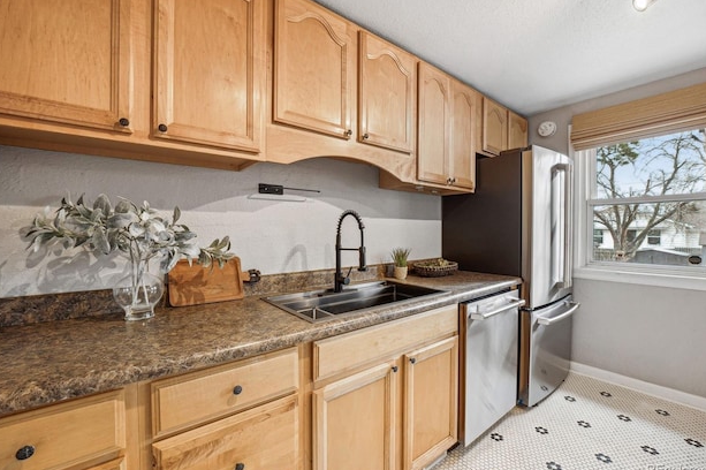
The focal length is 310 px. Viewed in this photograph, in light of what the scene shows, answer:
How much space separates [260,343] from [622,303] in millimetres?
2805

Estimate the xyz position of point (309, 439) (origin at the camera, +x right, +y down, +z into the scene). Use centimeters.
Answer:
(-15, 72, 111)

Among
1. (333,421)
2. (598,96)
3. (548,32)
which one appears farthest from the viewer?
(598,96)

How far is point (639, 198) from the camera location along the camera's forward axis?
7.87 feet

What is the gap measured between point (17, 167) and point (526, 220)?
2.51 meters

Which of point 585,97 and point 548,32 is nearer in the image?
point 548,32

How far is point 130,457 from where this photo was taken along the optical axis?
30.8 inches

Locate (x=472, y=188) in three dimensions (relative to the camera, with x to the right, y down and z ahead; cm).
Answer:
(87, -34, 225)

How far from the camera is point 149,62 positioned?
103 cm

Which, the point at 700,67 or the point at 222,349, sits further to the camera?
the point at 700,67

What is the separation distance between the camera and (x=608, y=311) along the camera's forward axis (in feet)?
8.18

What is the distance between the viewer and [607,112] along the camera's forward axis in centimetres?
240

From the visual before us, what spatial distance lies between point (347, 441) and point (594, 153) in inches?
114

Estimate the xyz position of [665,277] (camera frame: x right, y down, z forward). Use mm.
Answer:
(2229, 300, 2234)

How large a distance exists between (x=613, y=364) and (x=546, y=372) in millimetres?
739

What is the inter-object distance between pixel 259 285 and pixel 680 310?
285 cm

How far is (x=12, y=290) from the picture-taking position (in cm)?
108

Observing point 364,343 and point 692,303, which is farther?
point 692,303

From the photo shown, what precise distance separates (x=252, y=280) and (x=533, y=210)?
178cm

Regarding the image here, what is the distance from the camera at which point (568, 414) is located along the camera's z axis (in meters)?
2.07

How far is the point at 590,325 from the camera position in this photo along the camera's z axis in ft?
8.47

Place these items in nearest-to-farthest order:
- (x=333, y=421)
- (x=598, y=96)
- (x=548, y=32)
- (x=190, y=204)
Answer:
(x=333, y=421)
(x=190, y=204)
(x=548, y=32)
(x=598, y=96)

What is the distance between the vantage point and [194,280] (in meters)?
1.36
